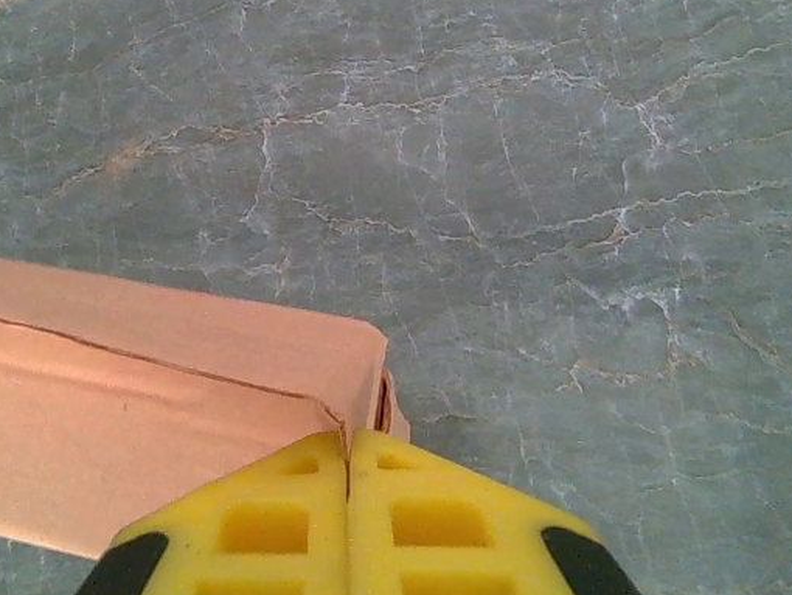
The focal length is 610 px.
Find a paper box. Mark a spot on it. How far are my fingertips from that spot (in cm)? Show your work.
Where the fingertips would meet: at (350, 461), depth: about 9.3 cm
Paper box: at (36, 404), depth: about 10.3 cm
Ahead = object depth - fingertip depth = 10.3 - 9.3 = 1.0 cm
Right of the fingertips: about -5.4 cm
Down from the fingertips: about -0.6 cm
Straight-line distance = sqrt(ahead^2 + right^2 + down^2) = sqrt(1.0^2 + (-5.4)^2 + (-0.6)^2) = 5.5 cm
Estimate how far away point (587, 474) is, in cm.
19.3
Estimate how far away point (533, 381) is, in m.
0.204
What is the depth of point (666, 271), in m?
0.209
